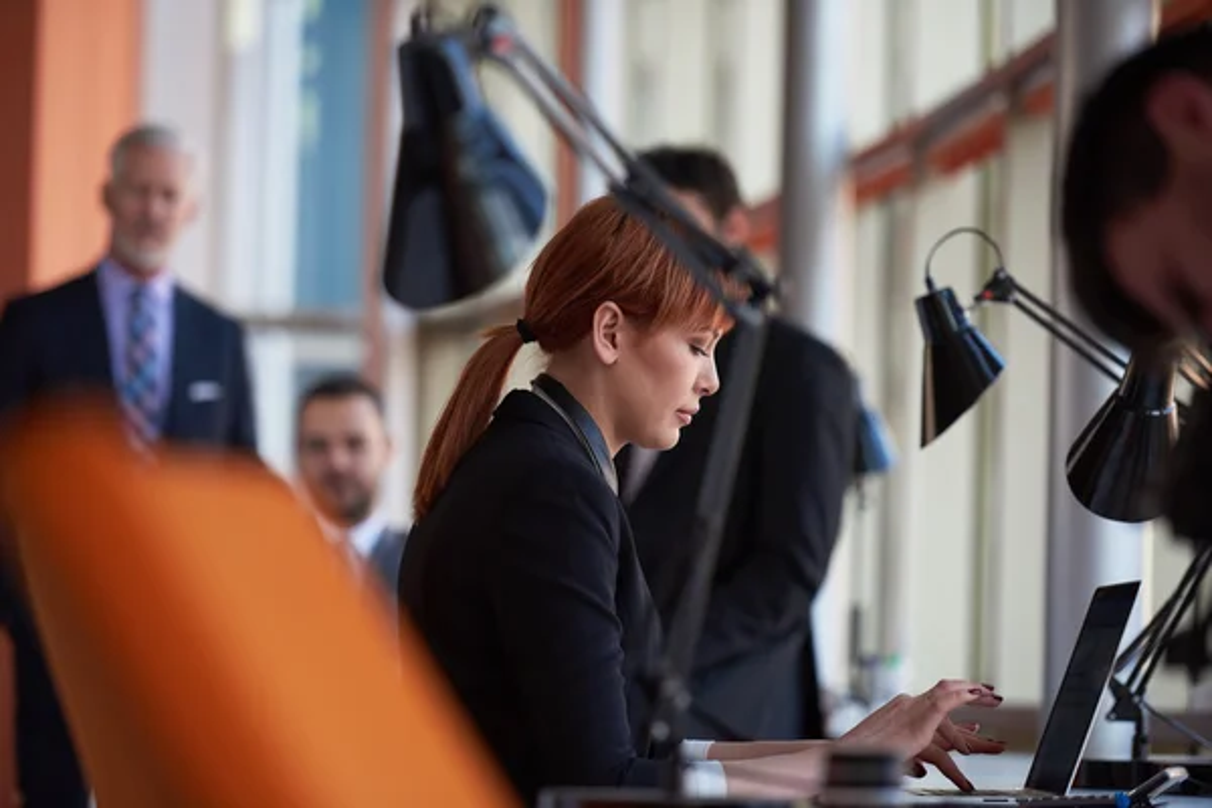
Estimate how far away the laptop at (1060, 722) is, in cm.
471.7
